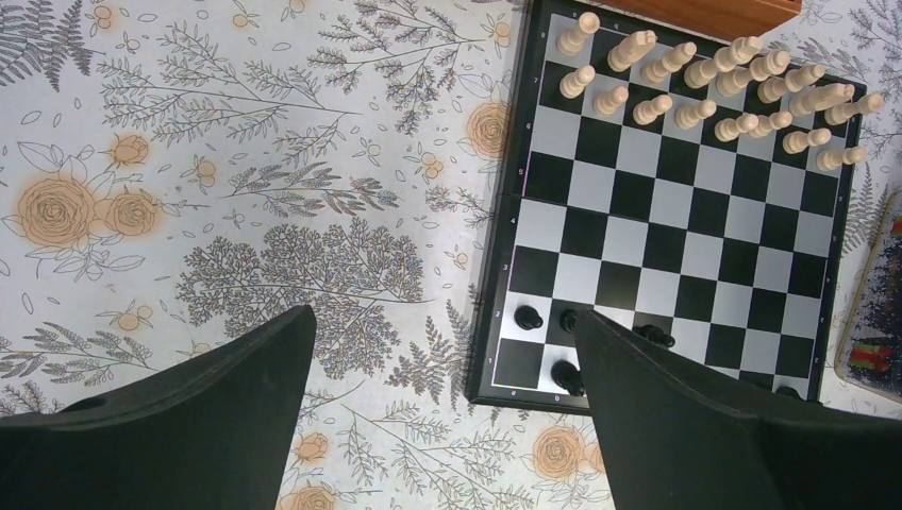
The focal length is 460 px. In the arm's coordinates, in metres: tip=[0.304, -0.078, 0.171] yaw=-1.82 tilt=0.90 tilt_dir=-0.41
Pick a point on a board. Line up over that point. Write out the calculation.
Board: at (665, 227)
Where the gripper would land: (404, 289)
Error right in the image ≈ 0.185 m
Error up in the image ≈ 0.043 m
Image right, in the arm's axes = (cos(yaw), sin(yaw)) = (cos(-1.82), sin(-1.82)) = (-0.247, -0.969)
Image up, in the arm's axes = (-sin(yaw), cos(yaw)) = (0.969, -0.247)
Move = error right × image right + error up × image up = 0.185 × (-0.247, -0.969) + 0.043 × (0.969, -0.247) = (-0.004, -0.190) m
Goal = tip + move = (0.304, -0.078) + (-0.004, -0.190) = (0.300, -0.268) m
Distance to move = √((-0.004)² + (-0.190)²) = 0.190 m
Lined up already (within 0.02 m)? 0.190 ≥ 0.02, so no
